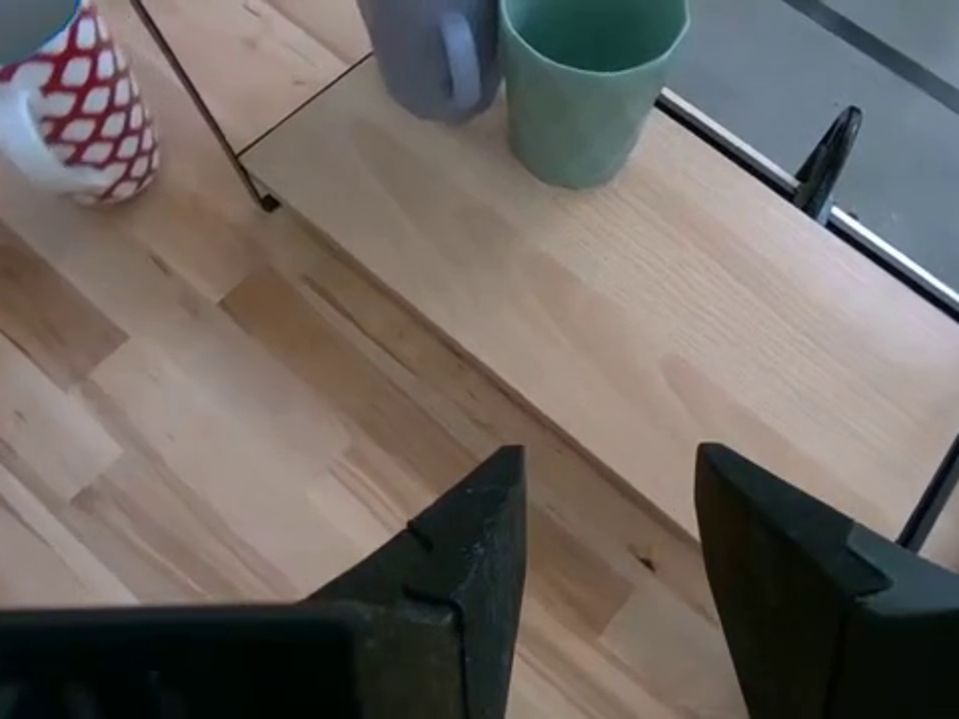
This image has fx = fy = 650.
1. Do you agree or disagree: the gripper isn't to the left of the handle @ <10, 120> in the wrist camera image.
A: agree
B: disagree
A
2. If the arm must grab whichever item is horizontally nearer the right edge of the image, which does it take, the green mug @ <588, 48> or the handle?
A: the green mug
B: the handle
A
3. Held up as a printed transparency and seen from its reverse side, which side of the patterned mug @ <40, 86> would the green mug @ <588, 48> be on, right or left?
A: right
B: left
B
4. If each half of the frame held a separate inventory, which half's inventory, left or right, would contain the patterned mug @ <40, 86>?
A: right
B: left
B
